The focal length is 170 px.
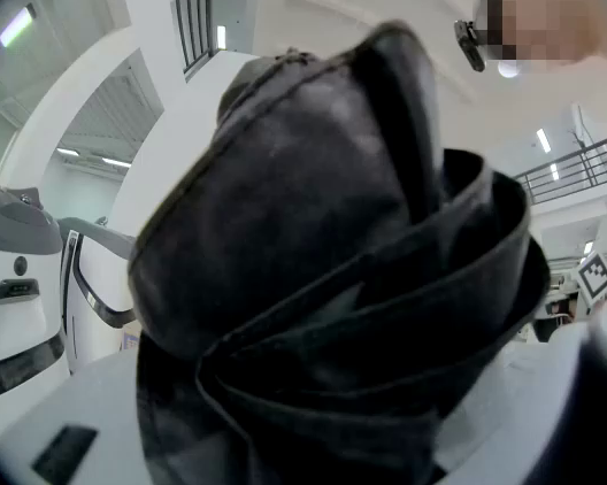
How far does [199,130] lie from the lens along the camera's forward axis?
1.37 meters

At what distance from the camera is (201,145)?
1.36m

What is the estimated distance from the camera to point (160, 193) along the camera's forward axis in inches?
48.26

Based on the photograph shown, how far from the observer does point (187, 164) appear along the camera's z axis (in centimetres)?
131.1

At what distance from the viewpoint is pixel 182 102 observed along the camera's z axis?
1356mm
